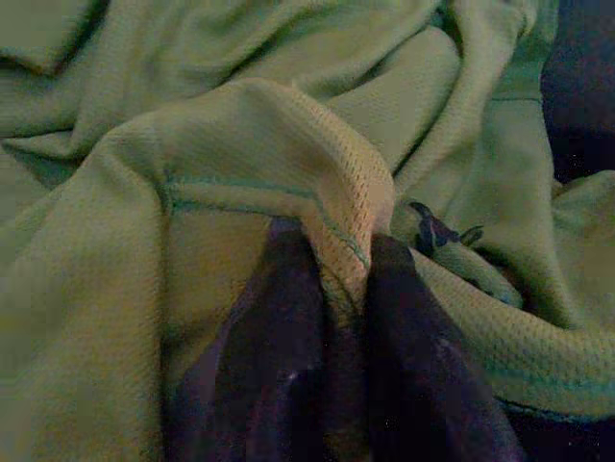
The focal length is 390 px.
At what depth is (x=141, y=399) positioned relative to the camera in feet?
0.244

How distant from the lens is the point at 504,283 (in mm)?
91

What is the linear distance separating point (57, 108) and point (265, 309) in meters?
0.091

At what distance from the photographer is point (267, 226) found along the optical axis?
0.094m

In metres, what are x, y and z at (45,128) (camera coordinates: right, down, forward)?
(-0.076, -0.029, 0.111)

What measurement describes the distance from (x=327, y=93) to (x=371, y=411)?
0.257 ft

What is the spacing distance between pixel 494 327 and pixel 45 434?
3.45 inches

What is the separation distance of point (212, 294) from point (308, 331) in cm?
4.5

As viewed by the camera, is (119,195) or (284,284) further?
(119,195)

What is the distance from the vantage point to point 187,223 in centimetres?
10.0

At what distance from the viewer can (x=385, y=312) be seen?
0.204 feet

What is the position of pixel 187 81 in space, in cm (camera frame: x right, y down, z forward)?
(-3.6, -4.4, 11.4)

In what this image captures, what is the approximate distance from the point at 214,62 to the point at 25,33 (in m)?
0.052

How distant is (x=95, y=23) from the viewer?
0.368 ft

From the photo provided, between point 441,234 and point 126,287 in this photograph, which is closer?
point 126,287

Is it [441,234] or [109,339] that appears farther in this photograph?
[441,234]

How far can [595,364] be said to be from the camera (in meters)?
0.066

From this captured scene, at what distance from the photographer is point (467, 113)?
103mm

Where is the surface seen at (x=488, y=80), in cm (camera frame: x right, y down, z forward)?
(5.0, -4.2, 10.8)

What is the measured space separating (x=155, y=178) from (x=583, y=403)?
0.331 ft

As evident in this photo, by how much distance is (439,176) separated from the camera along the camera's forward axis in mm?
118
